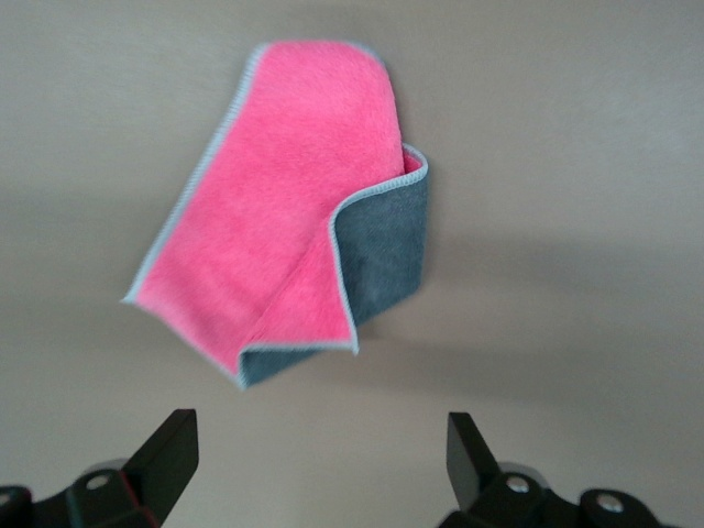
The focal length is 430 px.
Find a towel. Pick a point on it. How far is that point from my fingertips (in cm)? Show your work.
Where the fingertips would meet: at (326, 420), depth ≈ 16.4 cm
Towel: at (289, 241), depth ≈ 27.9 cm
Ahead = object depth − fingertip depth = 27.9 − 16.4 = 11.5 cm
Right of the fingertips ≈ -3.2 cm
Down from the fingertips ≈ -7.6 cm
Straight-line distance = √(ahead² + right² + down²) = √(11.5² + (-3.2)² + (-7.6)²) = 14.2 cm
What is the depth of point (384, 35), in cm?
24.8
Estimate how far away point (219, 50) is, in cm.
25.4
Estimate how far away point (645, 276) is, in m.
0.28
